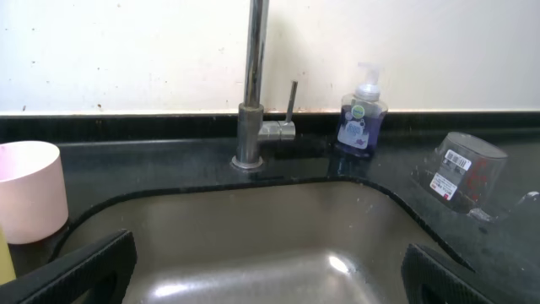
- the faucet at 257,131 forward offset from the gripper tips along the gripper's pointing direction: 30.8 cm
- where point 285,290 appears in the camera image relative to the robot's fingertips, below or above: below
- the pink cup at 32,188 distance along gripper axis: 13.3 cm
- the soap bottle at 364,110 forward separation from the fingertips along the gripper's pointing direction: 40.2 cm
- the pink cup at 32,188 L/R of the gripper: left
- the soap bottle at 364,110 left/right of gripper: right
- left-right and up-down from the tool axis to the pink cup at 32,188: 22.0 cm to the left, 7.1 cm down
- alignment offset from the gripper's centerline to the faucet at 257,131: 2.3 cm to the left, 8.8 cm down
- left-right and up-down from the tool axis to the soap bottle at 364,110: 16.2 cm to the right, 8.6 cm down
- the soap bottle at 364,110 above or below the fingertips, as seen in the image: above
